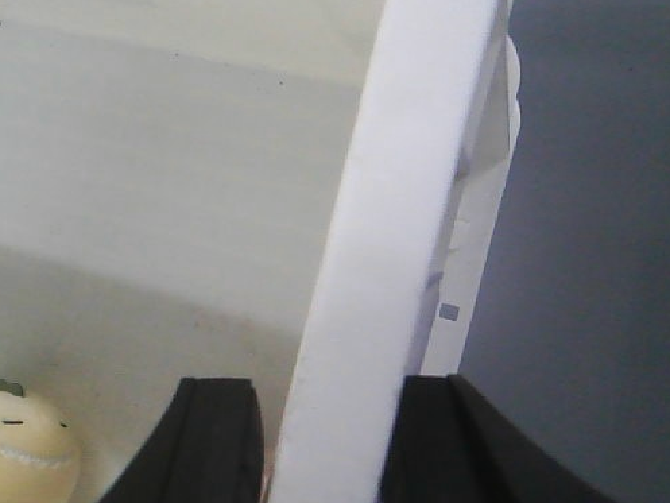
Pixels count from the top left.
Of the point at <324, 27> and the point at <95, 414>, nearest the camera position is the point at <324, 27>.
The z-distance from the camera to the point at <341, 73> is 0.331 meters.
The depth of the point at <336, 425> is 0.091 meters.
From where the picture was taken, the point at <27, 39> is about 0.387 meters away.
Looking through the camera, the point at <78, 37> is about 0.379 meters away.
